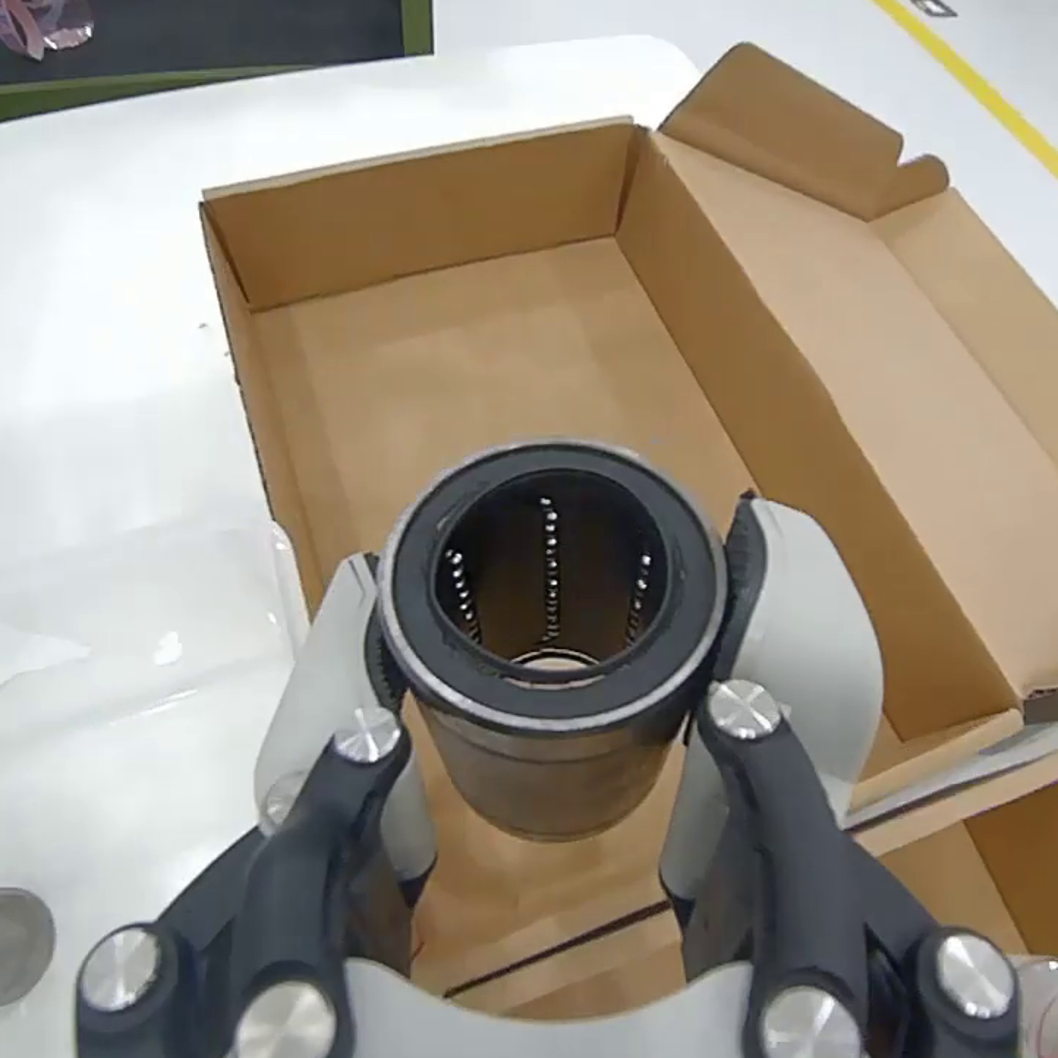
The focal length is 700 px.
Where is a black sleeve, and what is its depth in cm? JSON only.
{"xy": [547, 704], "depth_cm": 9.9}
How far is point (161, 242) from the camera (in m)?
0.368
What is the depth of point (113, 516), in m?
0.299
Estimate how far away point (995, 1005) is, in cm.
6.4
